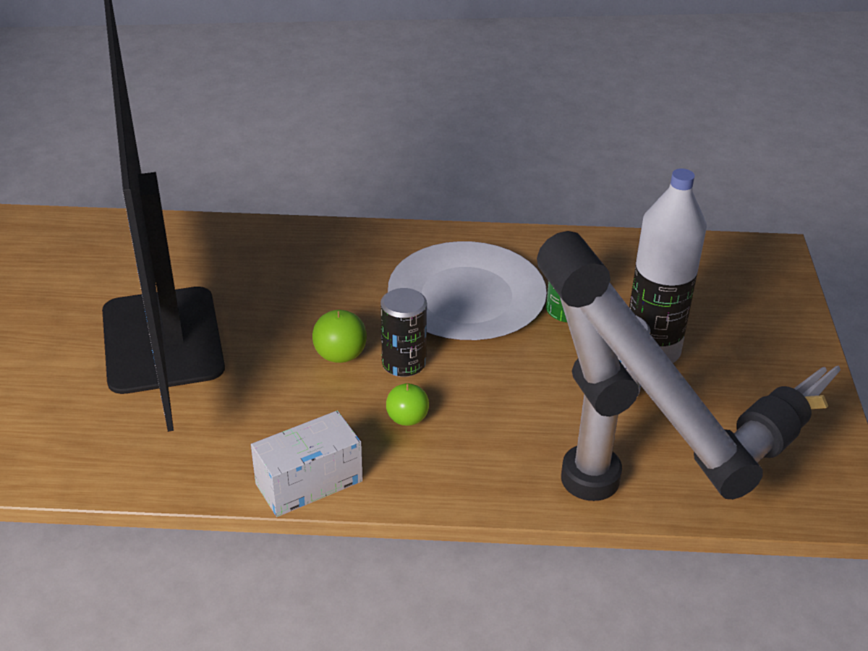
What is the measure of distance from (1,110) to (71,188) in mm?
555

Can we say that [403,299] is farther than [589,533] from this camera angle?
Yes

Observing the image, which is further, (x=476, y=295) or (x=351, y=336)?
(x=476, y=295)

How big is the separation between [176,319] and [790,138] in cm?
254.8

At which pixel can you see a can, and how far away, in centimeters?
(403, 332), 166.0 centimeters

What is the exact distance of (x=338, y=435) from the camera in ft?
4.987

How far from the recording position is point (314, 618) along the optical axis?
227.8 cm

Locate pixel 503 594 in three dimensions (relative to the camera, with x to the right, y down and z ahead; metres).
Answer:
(0.138, 0.537, 2.329)

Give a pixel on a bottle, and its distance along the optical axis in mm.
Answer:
(669, 263), 1624 mm

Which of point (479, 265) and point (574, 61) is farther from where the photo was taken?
point (574, 61)

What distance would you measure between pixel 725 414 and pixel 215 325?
2.530 ft

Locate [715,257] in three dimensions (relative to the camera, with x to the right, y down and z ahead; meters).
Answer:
(0.472, -0.115, 1.960)

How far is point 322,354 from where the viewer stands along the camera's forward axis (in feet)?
5.630

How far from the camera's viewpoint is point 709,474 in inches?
57.23

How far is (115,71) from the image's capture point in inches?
57.38

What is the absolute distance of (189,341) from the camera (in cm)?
175.9

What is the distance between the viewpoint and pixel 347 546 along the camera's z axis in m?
2.416

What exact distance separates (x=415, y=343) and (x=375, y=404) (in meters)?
0.104

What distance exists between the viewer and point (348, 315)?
1715 mm
